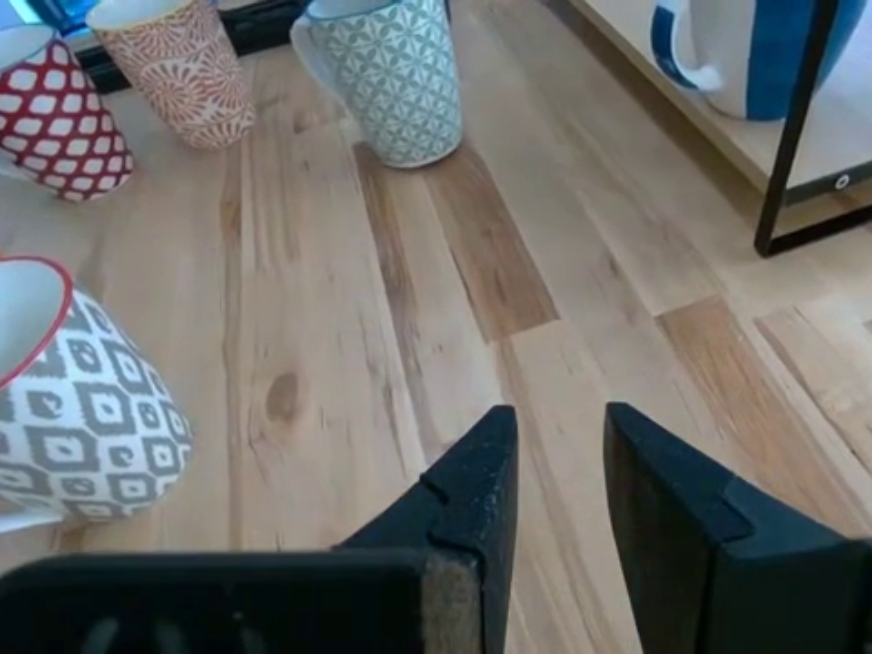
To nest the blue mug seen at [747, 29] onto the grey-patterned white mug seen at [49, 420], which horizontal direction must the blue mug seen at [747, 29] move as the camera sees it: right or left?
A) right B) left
B)
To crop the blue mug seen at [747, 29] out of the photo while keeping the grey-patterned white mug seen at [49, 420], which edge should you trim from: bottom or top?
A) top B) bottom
A)
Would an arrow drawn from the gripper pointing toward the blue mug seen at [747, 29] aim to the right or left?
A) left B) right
B)
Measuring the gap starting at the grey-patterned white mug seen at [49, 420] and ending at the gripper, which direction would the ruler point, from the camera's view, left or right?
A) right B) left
A)
